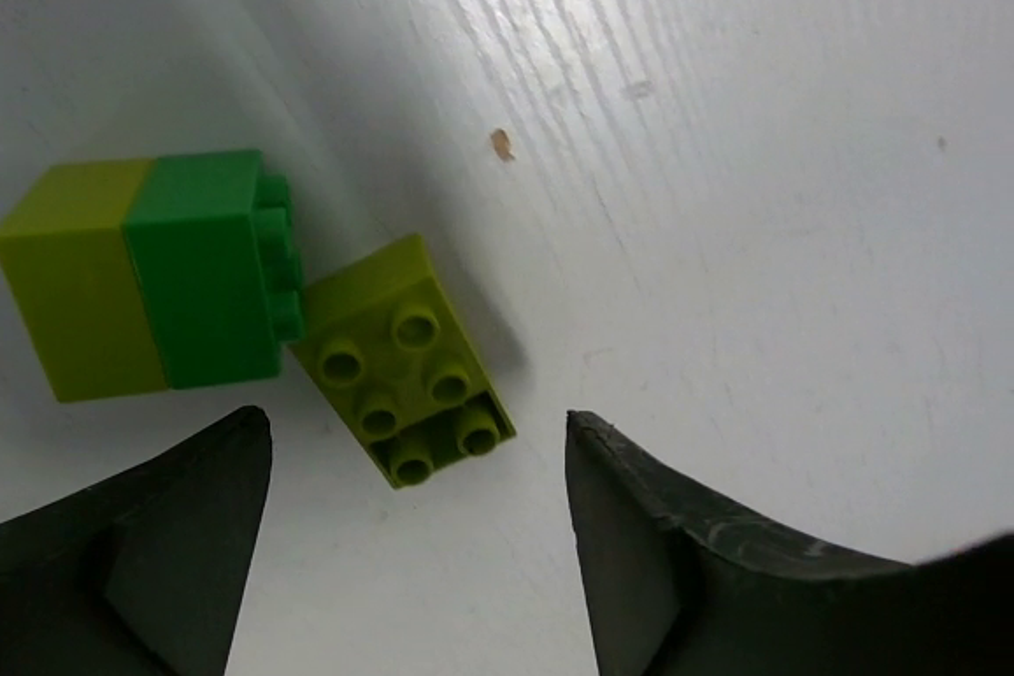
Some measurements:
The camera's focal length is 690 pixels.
**Question:** To guard the green lego near (388, 353) against a sideways collision with the yellow-green brick near (60, 248), on which side of the green lego near (388, 353) should a bumper go, right or left?
1. right
2. left
**Answer:** 2

**Question:** After rotating the picture a whole turn, is the yellow-green brick near (60, 248) on the left or right of the green lego near (388, 353)?
1. right
2. left
**Answer:** 2

